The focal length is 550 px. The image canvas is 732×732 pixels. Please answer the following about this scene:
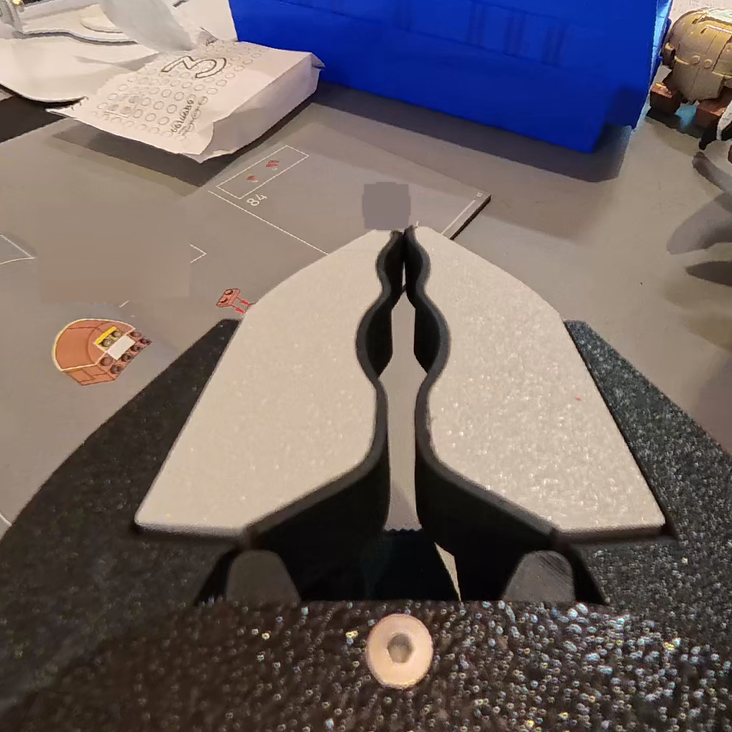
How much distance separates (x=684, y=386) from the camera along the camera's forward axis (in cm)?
21.7

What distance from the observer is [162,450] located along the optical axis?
77 millimetres

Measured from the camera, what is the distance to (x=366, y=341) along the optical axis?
94 mm

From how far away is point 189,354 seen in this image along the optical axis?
91 mm

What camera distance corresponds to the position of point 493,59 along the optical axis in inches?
11.58

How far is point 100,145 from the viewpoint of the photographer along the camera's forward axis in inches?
12.24

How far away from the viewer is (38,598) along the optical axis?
64mm

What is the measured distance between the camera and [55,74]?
0.354 metres

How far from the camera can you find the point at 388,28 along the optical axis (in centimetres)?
30.9
